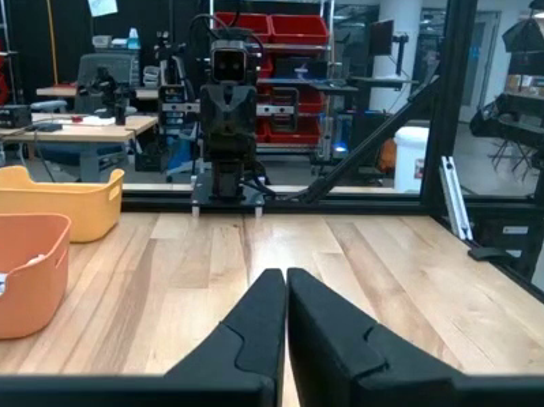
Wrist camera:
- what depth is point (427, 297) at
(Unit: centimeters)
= 51.1
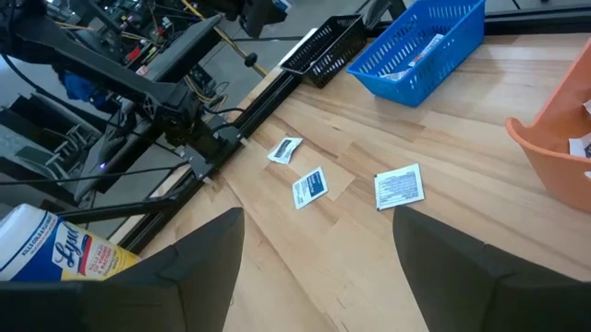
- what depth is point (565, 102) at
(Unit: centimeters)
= 23.0
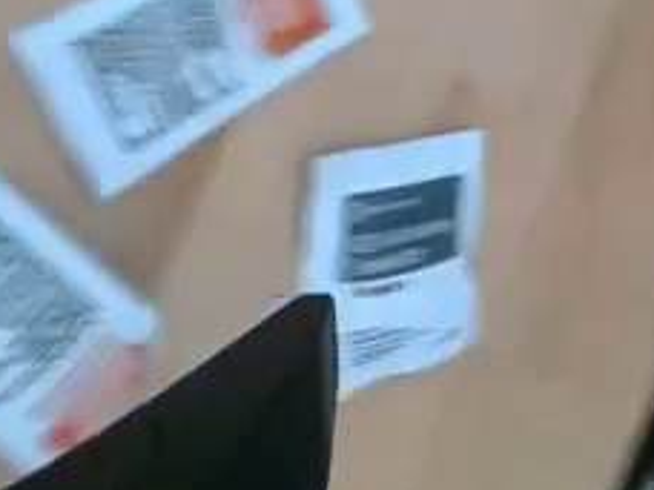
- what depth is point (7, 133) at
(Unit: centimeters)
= 15.1
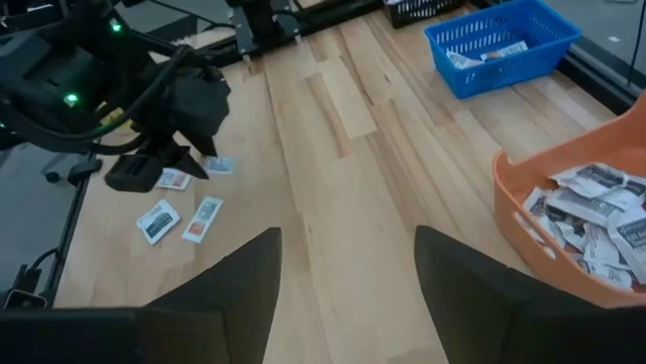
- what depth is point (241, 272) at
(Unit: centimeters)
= 7.1
